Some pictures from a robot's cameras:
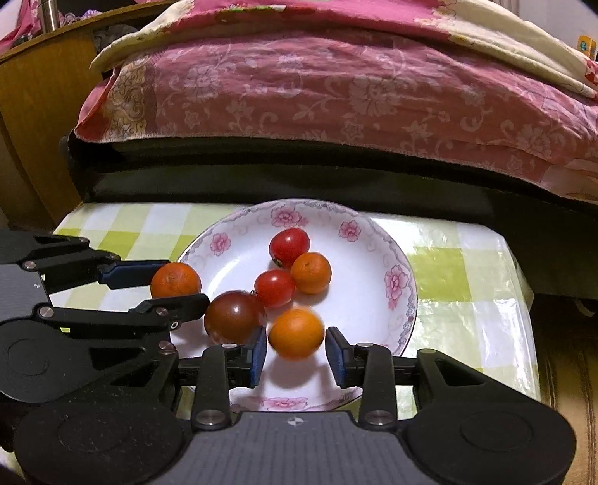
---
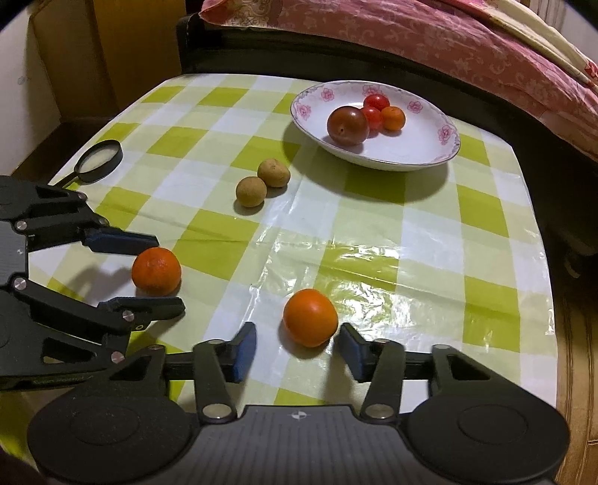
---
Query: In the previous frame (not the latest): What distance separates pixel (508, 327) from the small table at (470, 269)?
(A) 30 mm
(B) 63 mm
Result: (B) 63 mm
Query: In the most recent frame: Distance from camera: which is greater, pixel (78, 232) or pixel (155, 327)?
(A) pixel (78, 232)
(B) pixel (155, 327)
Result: (B) pixel (155, 327)
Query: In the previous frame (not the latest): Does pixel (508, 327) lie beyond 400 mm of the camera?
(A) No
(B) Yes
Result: (A) No
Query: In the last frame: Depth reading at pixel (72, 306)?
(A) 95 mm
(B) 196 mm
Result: (A) 95 mm
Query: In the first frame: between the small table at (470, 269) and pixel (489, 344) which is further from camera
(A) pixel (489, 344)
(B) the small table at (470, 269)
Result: (B) the small table at (470, 269)
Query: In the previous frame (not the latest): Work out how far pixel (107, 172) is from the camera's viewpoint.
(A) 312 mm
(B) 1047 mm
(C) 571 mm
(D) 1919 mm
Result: (A) 312 mm
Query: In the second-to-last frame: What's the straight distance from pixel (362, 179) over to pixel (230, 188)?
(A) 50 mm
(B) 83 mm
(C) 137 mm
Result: (C) 137 mm
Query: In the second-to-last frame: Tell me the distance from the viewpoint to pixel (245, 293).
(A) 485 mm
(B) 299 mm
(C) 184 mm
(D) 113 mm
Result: (C) 184 mm
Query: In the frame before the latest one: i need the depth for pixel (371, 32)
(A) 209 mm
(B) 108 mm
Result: (A) 209 mm
